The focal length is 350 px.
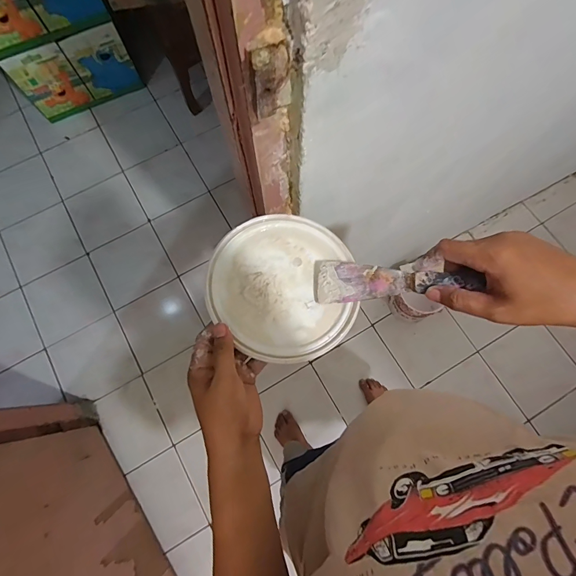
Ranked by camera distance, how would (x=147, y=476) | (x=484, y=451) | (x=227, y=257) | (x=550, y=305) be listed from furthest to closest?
(x=147, y=476)
(x=227, y=257)
(x=484, y=451)
(x=550, y=305)

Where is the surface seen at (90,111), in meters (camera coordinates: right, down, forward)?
(-1.049, -0.935, 1.861)

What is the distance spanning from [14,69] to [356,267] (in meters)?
1.981

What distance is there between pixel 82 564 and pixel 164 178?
1486 mm

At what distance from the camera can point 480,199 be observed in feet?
5.014

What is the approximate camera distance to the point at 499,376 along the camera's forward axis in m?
1.394

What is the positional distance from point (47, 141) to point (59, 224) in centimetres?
51.7

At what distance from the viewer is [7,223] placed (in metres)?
1.652

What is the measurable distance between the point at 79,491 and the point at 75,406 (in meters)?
0.375

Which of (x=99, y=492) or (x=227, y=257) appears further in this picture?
(x=99, y=492)

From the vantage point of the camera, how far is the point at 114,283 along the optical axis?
5.077 feet

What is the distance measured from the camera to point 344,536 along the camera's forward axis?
0.894 ft

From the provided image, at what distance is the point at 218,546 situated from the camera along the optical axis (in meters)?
0.345

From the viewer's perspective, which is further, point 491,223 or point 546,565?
point 491,223

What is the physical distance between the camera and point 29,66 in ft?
5.164

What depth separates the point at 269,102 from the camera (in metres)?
0.298

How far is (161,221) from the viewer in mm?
1627

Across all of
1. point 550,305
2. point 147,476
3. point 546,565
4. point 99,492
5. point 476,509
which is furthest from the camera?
point 147,476

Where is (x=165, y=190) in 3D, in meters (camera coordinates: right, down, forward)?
(-0.591, -0.471, 1.694)

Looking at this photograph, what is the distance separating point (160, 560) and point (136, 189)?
1.516 meters

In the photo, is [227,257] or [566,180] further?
[566,180]

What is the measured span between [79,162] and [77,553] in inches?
64.72

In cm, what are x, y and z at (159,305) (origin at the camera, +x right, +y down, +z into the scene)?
(-57.4, 7.9, 157.1)
